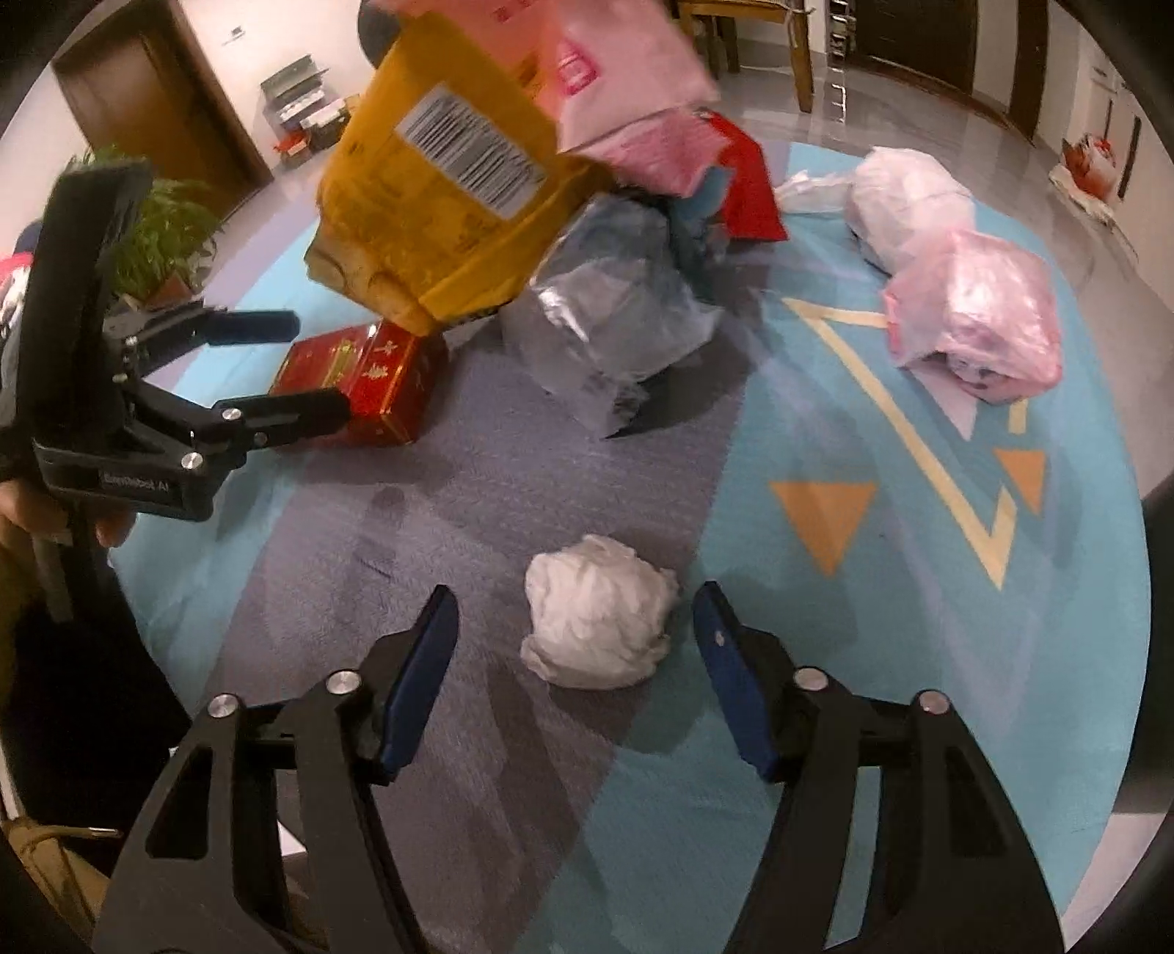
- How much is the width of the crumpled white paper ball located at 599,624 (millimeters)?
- 35 millimeters
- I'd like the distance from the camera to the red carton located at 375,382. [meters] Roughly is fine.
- 0.15 meters
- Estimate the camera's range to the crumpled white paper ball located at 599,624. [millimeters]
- 101 millimeters
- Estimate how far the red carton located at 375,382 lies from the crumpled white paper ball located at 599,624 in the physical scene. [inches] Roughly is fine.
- 5 inches
